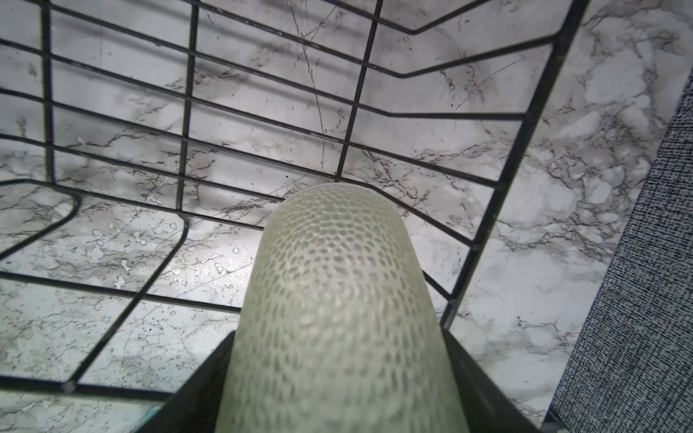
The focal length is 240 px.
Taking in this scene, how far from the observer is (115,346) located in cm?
22.7

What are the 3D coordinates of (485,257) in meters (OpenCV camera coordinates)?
(0.153, 0.047, 0.248)

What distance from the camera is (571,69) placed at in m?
0.206

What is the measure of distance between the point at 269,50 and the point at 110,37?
0.104m

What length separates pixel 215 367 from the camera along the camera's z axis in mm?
73

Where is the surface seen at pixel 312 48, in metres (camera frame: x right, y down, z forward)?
(-0.017, -0.109, 0.178)

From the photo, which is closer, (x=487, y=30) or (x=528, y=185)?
(x=487, y=30)

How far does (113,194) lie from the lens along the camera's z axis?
7.48 inches

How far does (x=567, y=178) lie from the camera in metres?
0.234

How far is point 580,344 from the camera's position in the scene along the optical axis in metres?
0.337

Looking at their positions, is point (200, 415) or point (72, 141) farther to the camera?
point (72, 141)

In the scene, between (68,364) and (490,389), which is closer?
(490,389)

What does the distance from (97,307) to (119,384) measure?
0.277ft

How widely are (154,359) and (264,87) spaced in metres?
0.260

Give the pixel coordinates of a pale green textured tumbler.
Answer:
(338, 300)

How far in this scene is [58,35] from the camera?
15.8cm

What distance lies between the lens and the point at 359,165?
0.675ft

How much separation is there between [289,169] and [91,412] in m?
0.309
